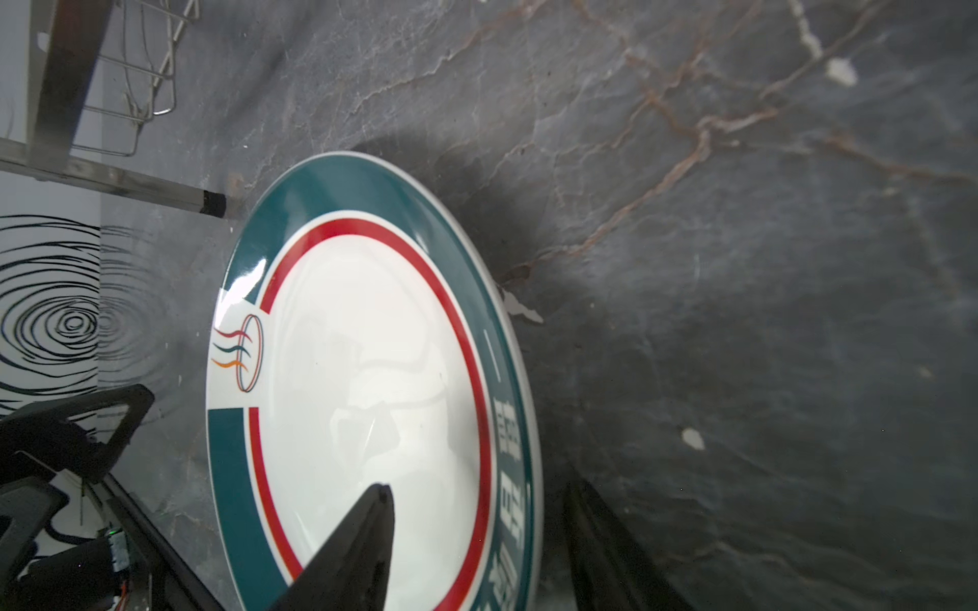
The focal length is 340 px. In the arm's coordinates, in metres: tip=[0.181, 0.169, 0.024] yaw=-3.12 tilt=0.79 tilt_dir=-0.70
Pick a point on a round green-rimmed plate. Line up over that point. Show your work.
Round green-rimmed plate: pixel (368, 374)
Where the gripper would land: (485, 490)
Offset right in the picture ≈ -0.059 m
Offset up in the picture ≈ 0.025 m
Picture right, in the arm's axes = (cos(yaw), sin(yaw)) = (cos(-3.12), sin(-3.12)) = (-1.000, -0.022)
Picture up, in the arm's axes = (-sin(yaw), cos(yaw)) = (0.022, -1.000)
Move = offset right × picture right + offset up × picture up = -0.059 × (-1.000, -0.022) + 0.025 × (0.022, -1.000) = (0.060, -0.024) m
New position = tip + move = (0.181, 0.169) + (0.060, -0.024) = (0.241, 0.145) m
Length of the move = √(0.060² + (-0.024)²) = 0.065 m
Lined up already (within 0.02 m)? 0.065 ≥ 0.02, so no
